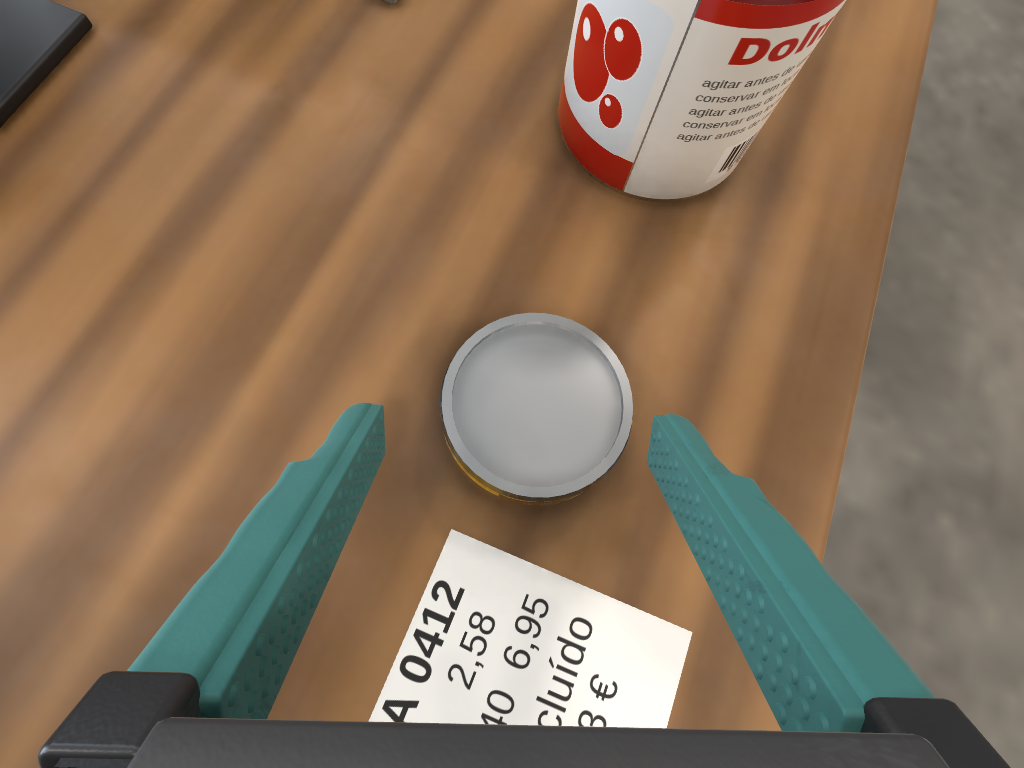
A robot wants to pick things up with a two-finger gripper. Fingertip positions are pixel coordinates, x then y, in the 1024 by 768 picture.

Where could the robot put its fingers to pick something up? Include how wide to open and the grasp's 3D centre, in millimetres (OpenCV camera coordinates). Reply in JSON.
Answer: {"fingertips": [[436, 376], [630, 454]], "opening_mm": 90, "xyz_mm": [9, 13, 235]}

